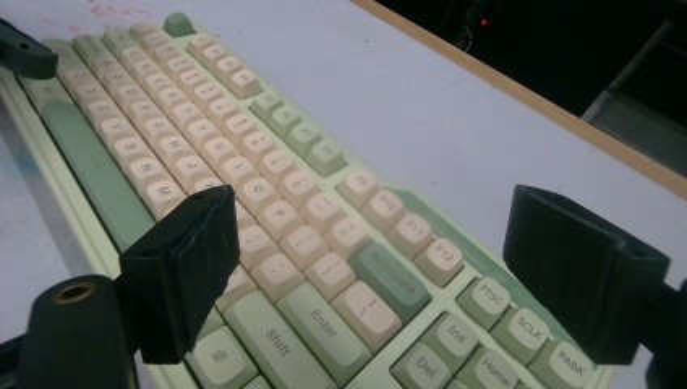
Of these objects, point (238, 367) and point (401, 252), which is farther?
point (401, 252)

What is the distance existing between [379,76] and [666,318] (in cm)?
33.3

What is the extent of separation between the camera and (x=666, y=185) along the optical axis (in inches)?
13.47

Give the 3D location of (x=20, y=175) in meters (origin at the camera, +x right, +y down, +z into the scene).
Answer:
(-0.178, -0.010, 0.192)

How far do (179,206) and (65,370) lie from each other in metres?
0.043

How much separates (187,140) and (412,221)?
135 millimetres

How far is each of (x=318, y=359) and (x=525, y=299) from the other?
0.337 ft

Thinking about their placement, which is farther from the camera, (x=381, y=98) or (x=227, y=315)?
(x=381, y=98)

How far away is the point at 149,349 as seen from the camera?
6.7cm

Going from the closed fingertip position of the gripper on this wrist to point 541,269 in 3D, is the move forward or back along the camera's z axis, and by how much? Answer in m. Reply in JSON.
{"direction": "back", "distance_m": 0.027}

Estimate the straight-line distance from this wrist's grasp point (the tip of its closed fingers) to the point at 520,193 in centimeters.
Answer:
4.3

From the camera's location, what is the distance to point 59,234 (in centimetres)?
17.4

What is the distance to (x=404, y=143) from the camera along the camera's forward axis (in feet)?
0.951

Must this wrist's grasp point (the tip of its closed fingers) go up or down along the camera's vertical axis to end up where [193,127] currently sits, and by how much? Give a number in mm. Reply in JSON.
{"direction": "up", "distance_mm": 45}

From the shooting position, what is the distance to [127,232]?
0.152m

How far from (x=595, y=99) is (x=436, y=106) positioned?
141.3 cm

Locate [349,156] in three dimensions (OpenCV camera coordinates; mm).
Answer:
(4, -23, 212)

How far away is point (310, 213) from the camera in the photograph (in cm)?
17.4

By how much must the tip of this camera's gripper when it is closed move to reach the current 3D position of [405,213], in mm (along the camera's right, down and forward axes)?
(25, 3, 75)

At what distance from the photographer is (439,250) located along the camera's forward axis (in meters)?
0.167

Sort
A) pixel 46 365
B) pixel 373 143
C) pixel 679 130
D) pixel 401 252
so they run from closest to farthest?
pixel 46 365 < pixel 401 252 < pixel 373 143 < pixel 679 130

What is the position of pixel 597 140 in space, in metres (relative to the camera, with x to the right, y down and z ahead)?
(0.284, -0.060, 0.391)

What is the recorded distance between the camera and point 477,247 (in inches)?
7.22

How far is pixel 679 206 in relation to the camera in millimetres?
312

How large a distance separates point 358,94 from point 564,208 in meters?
0.268

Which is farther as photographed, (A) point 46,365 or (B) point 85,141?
(B) point 85,141

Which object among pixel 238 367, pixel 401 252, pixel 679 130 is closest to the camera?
pixel 238 367
